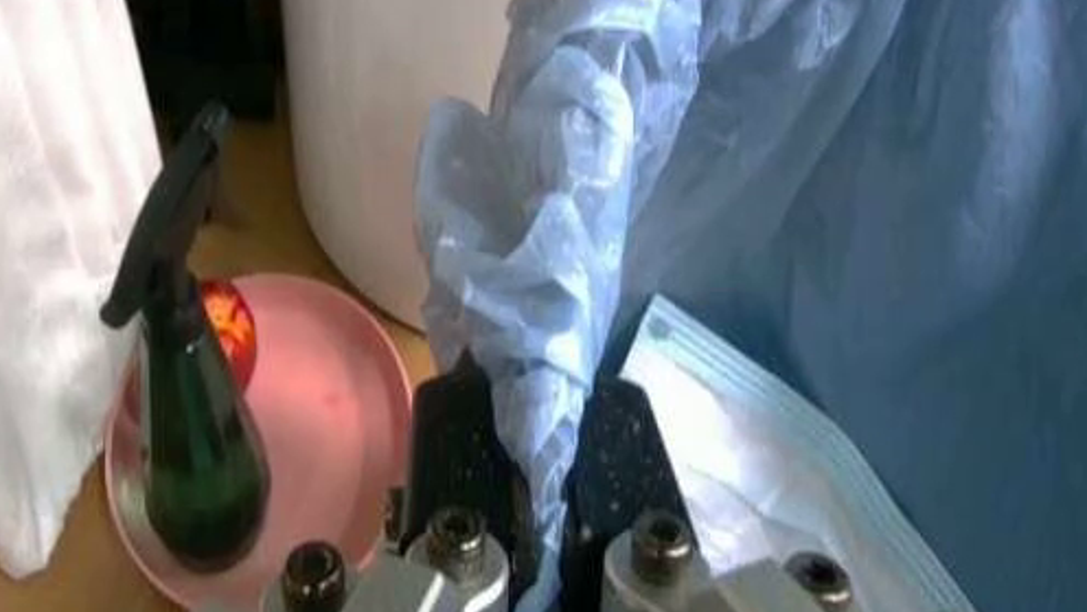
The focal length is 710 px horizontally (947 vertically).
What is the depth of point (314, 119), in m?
0.532
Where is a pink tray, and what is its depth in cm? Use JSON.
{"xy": [334, 448], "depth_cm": 52.1}
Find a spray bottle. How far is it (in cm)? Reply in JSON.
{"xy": [189, 426], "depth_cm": 39.5}
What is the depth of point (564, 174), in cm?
11.7
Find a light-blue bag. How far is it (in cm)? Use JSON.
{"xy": [816, 159], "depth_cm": 20.9}
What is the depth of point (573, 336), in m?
0.113
